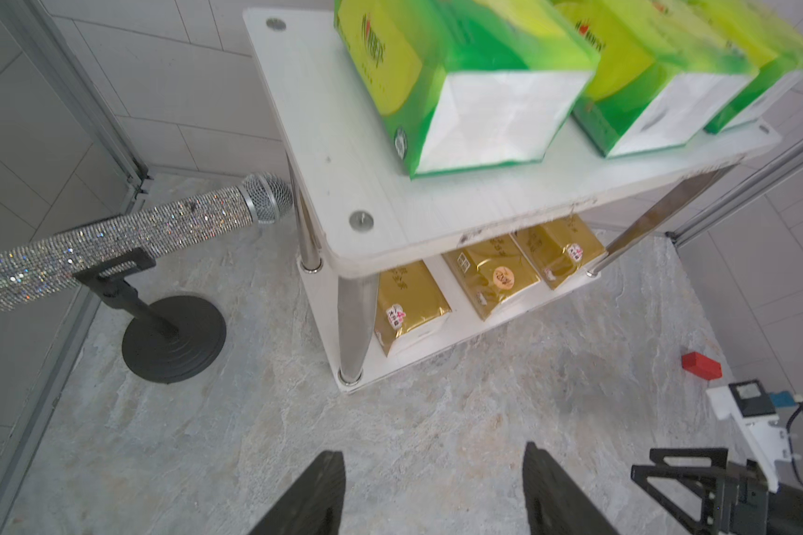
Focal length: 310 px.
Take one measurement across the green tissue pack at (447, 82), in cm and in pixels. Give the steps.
Actual size: about 12.0 cm
Opposite edges: (363, 82), (587, 82)
Size in pixels = 587 - 363 = 224 px
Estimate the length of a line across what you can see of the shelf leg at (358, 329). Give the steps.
Actual size: about 2.9 cm
Opposite edges: (338, 328), (373, 330)
Size in pixels = sqrt((373 - 338)^2 + (330 - 328)^2) = 35 px
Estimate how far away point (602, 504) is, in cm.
46.1
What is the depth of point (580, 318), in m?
0.597
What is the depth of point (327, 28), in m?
0.219
